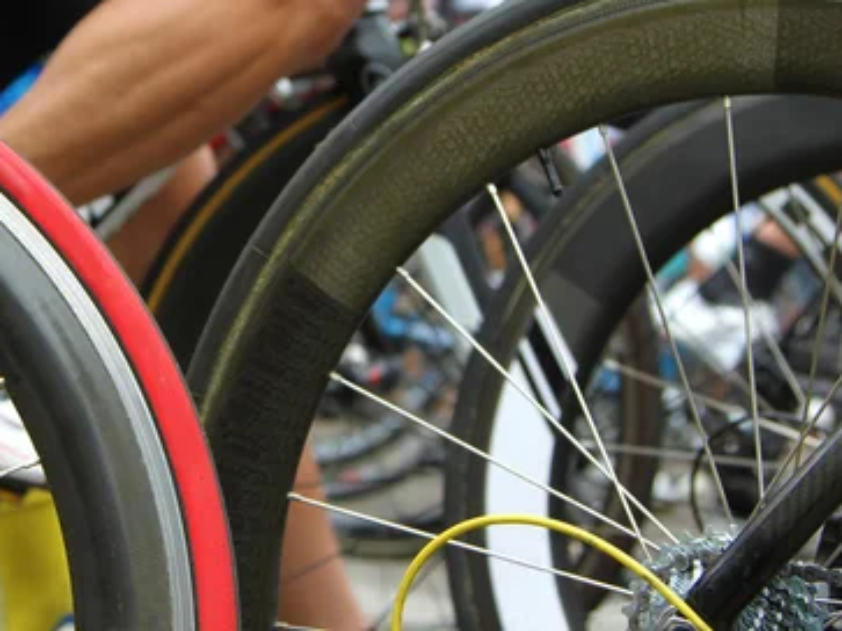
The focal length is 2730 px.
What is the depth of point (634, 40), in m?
1.384
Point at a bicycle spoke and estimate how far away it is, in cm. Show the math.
Location: (745, 291)
Edge pixels: (727, 96), (764, 499)
Apparent span = sqrt((764 - 727)^2 + (499 - 96)^2) = 405 px
Actual span: about 20.8 cm
Distance = focal length * actual span / apparent span = 2730 * 20.8 / 405 = 140.2 cm
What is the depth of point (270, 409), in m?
1.452
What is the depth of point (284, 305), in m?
1.437
